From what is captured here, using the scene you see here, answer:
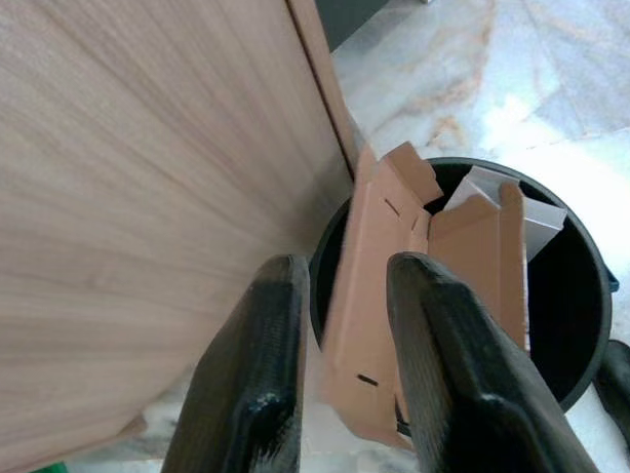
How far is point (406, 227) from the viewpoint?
18.15 inches

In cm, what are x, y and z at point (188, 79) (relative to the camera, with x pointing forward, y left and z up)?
(26.6, 8.0, 10.0)

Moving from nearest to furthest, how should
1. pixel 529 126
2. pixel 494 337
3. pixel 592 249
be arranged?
1. pixel 494 337
2. pixel 592 249
3. pixel 529 126

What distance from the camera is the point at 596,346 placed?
0.365 meters

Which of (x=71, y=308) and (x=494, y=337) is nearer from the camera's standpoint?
(x=494, y=337)

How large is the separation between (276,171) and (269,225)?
0.098 m

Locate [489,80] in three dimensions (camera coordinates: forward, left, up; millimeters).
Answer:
(753, -315, 281)

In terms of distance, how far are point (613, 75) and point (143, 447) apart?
1069 millimetres

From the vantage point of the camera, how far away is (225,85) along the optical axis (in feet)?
0.966

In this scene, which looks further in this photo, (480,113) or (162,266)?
(480,113)

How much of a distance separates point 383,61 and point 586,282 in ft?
1.904

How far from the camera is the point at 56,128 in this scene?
0.226 metres

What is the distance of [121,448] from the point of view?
2.625 feet

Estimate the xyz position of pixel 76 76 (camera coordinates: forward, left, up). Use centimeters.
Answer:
(21.3, 12.2, 8.2)

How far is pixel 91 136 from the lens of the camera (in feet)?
0.804

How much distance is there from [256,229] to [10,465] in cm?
40.1

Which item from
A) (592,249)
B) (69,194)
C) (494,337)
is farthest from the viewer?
(592,249)

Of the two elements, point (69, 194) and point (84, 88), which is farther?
point (69, 194)

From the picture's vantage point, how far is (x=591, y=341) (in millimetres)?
374

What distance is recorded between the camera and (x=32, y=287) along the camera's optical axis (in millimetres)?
300

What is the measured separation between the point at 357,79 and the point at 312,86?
0.485 metres

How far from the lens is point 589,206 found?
0.663 meters

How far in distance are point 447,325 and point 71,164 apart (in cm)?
25.3
